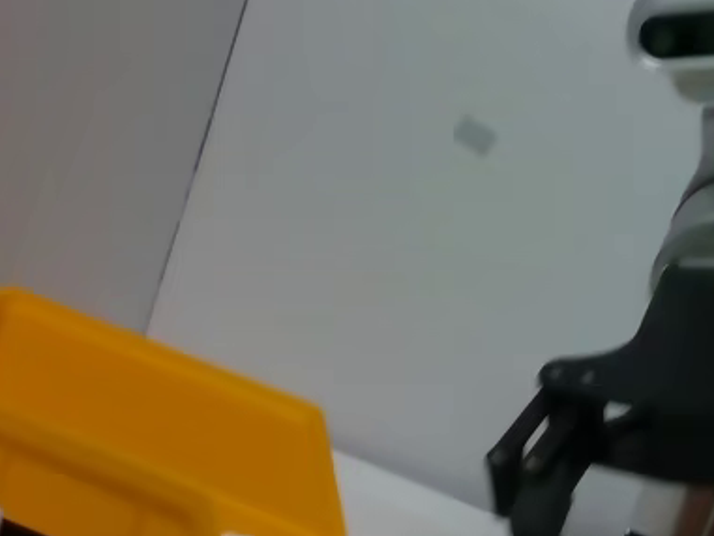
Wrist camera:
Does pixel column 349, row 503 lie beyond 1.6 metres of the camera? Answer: No
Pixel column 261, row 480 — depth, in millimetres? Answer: Around 591 millimetres
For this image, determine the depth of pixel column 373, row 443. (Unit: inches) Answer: Around 36.6 inches
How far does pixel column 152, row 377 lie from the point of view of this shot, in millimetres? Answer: Around 601 millimetres
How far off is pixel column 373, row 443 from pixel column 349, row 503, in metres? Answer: Around 0.161 metres
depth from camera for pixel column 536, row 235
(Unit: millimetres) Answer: Around 886 millimetres
